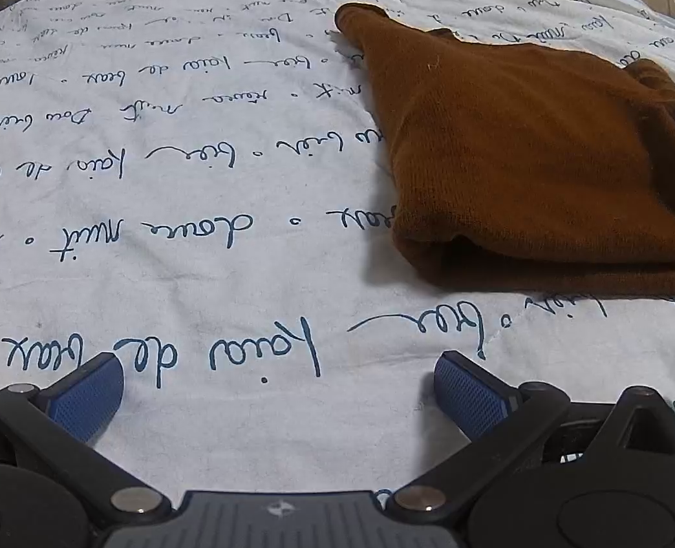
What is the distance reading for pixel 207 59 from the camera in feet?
1.106

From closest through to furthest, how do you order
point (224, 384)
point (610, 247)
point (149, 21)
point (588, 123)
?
point (224, 384)
point (610, 247)
point (588, 123)
point (149, 21)

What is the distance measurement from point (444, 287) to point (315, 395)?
0.217 feet

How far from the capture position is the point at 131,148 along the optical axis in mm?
245

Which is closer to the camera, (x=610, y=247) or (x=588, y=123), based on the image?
(x=610, y=247)

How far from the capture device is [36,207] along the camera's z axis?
0.668 ft

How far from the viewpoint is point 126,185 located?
22.0 centimetres

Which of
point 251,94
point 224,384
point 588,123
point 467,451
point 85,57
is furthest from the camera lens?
point 85,57

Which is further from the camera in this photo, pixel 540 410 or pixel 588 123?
pixel 588 123

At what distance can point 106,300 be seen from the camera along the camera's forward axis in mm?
167

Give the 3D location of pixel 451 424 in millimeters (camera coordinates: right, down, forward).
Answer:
(35, 45, 140)

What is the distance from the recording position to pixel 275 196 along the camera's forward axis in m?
0.218

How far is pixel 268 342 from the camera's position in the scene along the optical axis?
0.524 feet

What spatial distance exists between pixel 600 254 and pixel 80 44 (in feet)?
1.421

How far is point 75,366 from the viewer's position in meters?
0.145

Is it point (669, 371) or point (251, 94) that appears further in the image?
point (251, 94)

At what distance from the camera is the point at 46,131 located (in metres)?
0.256

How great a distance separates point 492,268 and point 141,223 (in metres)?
0.148

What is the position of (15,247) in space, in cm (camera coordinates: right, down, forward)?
(-14.2, -1.0, 18.2)

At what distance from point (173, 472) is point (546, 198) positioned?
16.6cm

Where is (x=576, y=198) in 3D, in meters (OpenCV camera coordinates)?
(0.102, -0.030, 0.185)

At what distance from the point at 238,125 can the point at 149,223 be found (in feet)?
0.306

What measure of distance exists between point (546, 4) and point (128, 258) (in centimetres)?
56.6
